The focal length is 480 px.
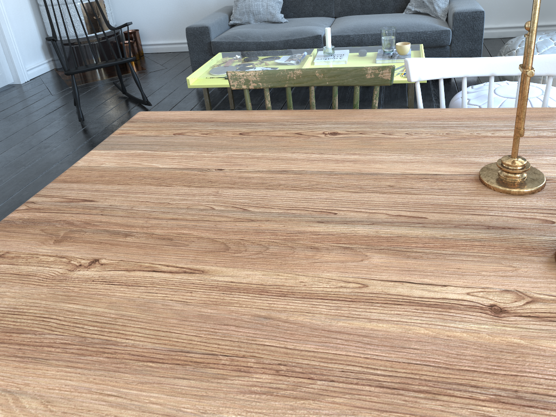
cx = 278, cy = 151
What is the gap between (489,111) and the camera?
1.19 meters

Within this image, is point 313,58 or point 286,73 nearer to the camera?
point 286,73

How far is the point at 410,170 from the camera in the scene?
971mm

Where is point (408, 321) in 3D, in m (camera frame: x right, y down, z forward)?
(0.17, 0.22, 0.61)

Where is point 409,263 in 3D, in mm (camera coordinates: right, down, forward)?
(197, 167, 716)

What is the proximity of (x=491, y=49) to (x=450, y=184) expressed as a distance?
12.5 feet

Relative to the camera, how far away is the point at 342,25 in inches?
155

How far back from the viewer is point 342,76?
1.32 m

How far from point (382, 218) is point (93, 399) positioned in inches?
20.2

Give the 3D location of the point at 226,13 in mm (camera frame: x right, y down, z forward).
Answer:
(-480, -1292, 4468)

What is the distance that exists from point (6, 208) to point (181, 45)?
3253 mm

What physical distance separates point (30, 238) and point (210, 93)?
3075 mm

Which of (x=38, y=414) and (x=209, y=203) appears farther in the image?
(x=209, y=203)

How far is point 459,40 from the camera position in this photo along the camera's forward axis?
358 centimetres

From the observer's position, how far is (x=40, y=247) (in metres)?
0.85

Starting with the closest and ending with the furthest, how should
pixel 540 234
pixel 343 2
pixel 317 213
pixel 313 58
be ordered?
pixel 540 234 < pixel 317 213 < pixel 343 2 < pixel 313 58

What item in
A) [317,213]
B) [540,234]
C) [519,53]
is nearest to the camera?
[540,234]

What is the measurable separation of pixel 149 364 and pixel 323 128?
2.42 feet

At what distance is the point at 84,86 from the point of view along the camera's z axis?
14.6 ft

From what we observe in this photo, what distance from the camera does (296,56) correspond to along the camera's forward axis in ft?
37.7

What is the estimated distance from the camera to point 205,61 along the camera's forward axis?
4127 millimetres

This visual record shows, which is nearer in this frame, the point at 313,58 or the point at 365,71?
the point at 365,71

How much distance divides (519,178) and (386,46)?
2.20 m
